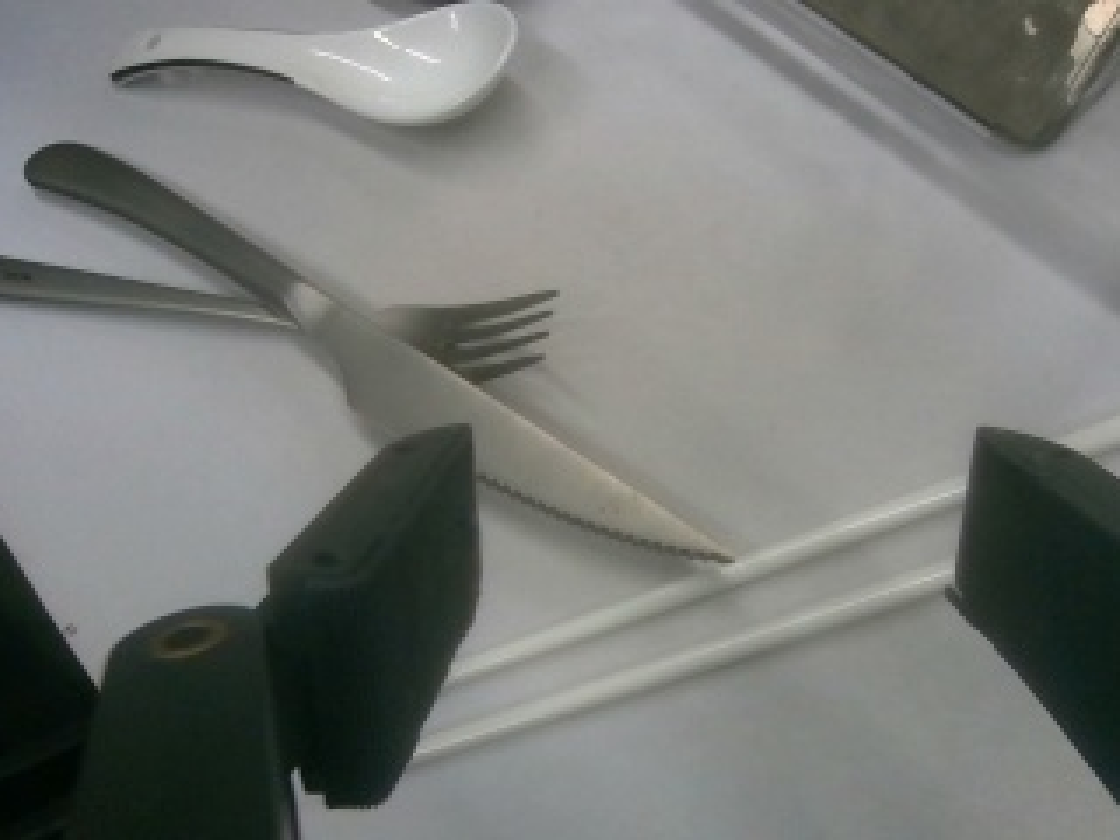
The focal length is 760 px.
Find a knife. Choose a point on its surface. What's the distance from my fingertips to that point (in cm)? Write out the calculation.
Where the fingertips would meet: pixel (710, 465), depth ≈ 11.2 cm
Knife: pixel (411, 397), depth ≈ 18.3 cm
Ahead = object depth − fingertip depth = 18.3 − 11.2 = 7.1 cm
Right of the fingertips ≈ -6.6 cm
Down from the fingertips ≈ -1.2 cm
Straight-line distance = √(ahead² + right² + down²) = √(7.1² + (-6.6)² + (-1.2)²) = 9.8 cm
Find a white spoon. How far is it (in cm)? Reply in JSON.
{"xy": [411, 71], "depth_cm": 21.4}
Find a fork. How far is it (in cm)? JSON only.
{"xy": [467, 337], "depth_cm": 19.6}
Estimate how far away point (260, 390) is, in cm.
19.6
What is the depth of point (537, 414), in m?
0.190
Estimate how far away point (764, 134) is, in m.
0.215
